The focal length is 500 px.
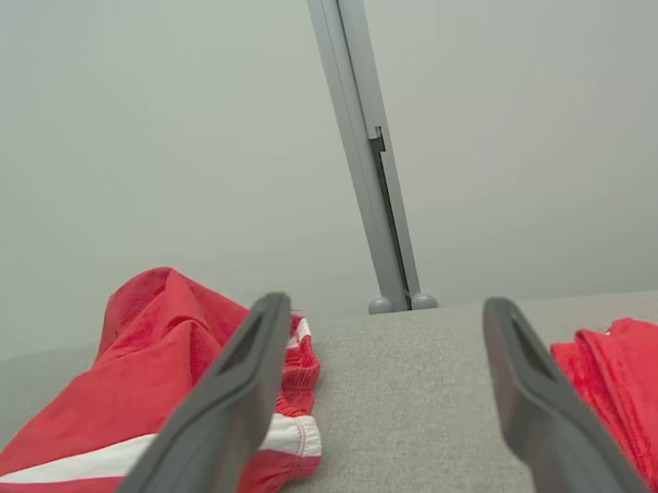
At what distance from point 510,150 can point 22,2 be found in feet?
2.385

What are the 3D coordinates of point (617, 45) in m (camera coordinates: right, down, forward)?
(0.337, -0.237, 0.550)

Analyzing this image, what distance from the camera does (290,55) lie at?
0.681m

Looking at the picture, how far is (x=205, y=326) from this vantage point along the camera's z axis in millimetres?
368

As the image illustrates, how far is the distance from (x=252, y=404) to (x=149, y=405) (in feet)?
0.767

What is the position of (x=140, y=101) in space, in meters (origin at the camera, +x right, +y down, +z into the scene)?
(-0.276, -0.212, 0.776)

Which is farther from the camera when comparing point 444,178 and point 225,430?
point 444,178

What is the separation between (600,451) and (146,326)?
0.367 meters

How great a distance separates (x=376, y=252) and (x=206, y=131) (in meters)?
0.307

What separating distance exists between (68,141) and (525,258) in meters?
0.735

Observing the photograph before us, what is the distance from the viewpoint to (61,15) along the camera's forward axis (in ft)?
2.498

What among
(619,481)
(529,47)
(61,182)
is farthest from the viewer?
(61,182)

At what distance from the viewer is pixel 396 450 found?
279 mm

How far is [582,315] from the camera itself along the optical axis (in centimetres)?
37.6

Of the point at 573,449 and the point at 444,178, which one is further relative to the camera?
the point at 444,178

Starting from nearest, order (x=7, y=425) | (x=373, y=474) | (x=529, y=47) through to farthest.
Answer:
(x=373, y=474)
(x=7, y=425)
(x=529, y=47)

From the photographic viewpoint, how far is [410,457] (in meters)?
0.271

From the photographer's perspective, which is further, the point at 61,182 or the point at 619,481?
the point at 61,182

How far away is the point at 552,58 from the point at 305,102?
32.4cm

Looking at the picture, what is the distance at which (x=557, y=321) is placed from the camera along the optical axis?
37.5 centimetres

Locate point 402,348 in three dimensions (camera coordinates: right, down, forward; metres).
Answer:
(0.059, 0.083, 0.391)

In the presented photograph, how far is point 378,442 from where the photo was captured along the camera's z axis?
290 mm

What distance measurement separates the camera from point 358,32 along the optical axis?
0.643m
